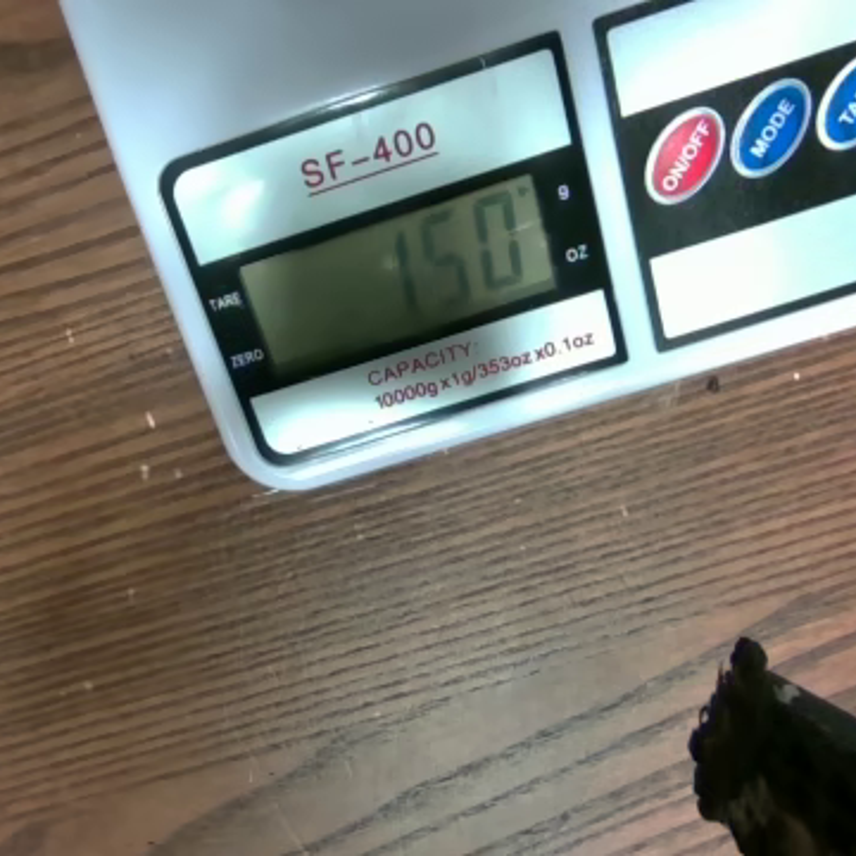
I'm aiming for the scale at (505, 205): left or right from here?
Right
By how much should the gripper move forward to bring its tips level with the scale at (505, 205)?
Around 6.2cm
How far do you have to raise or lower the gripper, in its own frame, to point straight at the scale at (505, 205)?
Up 4.9cm
